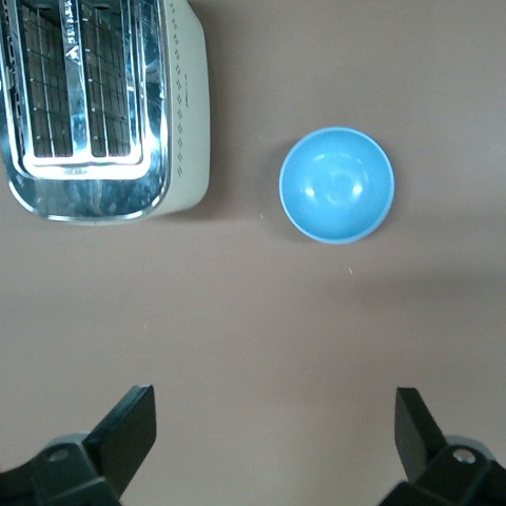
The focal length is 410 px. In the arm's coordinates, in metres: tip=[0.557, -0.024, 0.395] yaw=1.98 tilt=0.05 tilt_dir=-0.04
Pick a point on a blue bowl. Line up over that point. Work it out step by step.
Blue bowl: pixel (335, 181)
Where the gripper would land: (299, 264)
Offset right in the image ≈ 0.048 m
Offset up in the image ≈ 0.109 m
Image right, in the arm's axes = (cos(yaw), sin(yaw)) = (cos(1.98), sin(1.98)) = (-0.398, 0.917)
Image up, in the arm's axes = (-sin(yaw), cos(yaw)) = (-0.917, -0.398)
Move = offset right × image right + offset up × image up = 0.048 × (-0.398, 0.917) + 0.109 × (-0.917, -0.398) = (-0.119, 0.001) m
New position = tip + move = (0.557, -0.024) + (-0.119, 0.001) = (0.438, -0.023) m
Distance to move = √((-0.119)² + 0.001²) = 0.119 m
Lined up to begin with (within 0.02 m)? 0.119 ≥ 0.02, so no
